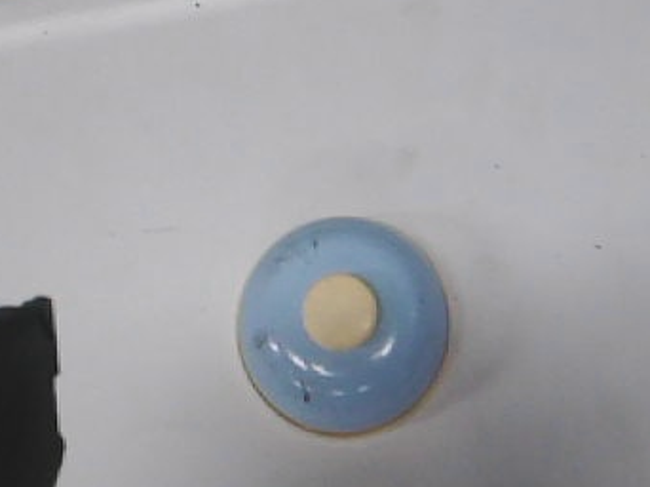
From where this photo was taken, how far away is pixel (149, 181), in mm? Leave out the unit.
302
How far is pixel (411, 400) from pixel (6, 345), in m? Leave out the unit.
0.176
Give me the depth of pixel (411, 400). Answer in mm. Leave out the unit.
260
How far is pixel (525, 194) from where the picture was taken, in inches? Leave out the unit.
11.6
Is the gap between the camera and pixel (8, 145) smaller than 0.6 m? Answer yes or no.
Yes
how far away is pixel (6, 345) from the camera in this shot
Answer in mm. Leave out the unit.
96
